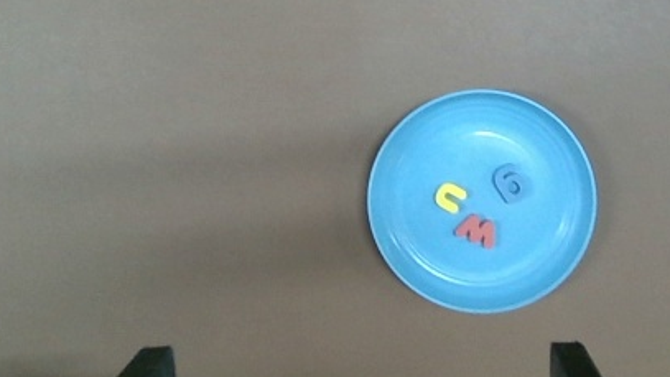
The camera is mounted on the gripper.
How long is a straight line from the fingertips to the blue plate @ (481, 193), in metres?

roughly 0.413 m

